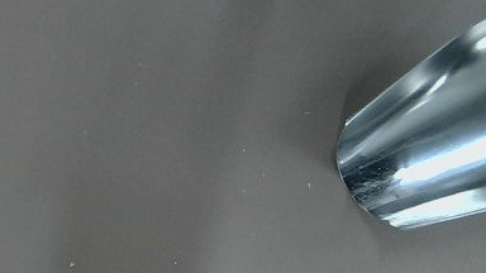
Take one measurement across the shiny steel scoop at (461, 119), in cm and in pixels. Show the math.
Physical span ~ 9.4 cm
Opposite edges: (443, 47), (484, 210)
Span in pixels = sqrt((484 - 443)**2 + (210 - 47)**2) = 168 px
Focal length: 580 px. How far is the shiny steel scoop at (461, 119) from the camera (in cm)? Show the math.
Depth = focal length * physical span / span in pixels = 580 * 9.4 / 168 = 32.5 cm
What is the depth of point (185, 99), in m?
0.357
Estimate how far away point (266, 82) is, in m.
0.351
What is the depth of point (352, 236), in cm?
34.5
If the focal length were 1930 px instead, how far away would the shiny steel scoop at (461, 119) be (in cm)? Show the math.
Depth = focal length * physical span / span in pixels = 1930 * 9.4 / 168 = 108.0 cm
